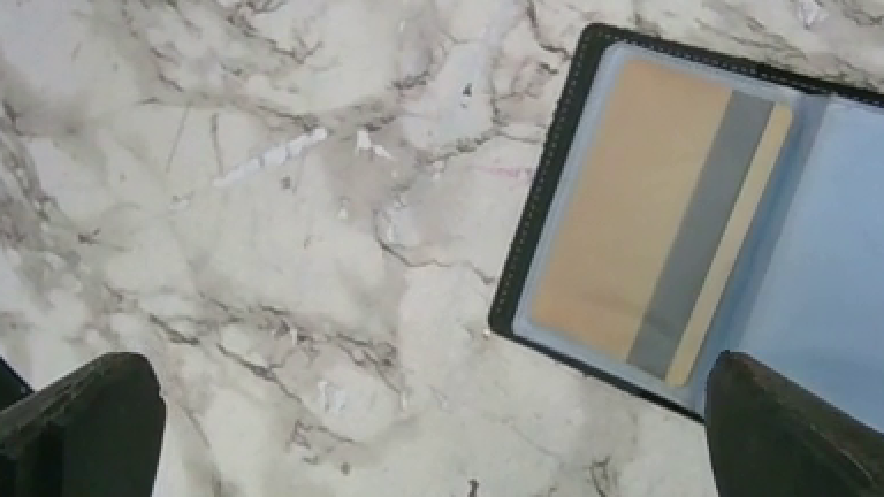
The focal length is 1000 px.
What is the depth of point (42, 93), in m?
0.467
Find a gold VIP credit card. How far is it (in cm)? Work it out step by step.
Location: (677, 148)
Edge pixels: (596, 349), (709, 74)
Span in the image = sqrt((709 - 596)^2 + (349 - 74)^2) = 297 px
Real span ≈ 8.7 cm
Depth = focal length * real span / span in the image = 1000 * 8.7 / 297 = 29.3 cm
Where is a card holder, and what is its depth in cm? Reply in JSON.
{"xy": [786, 217], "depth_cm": 27.5}
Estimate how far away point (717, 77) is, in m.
0.289
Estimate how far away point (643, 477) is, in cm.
30.0
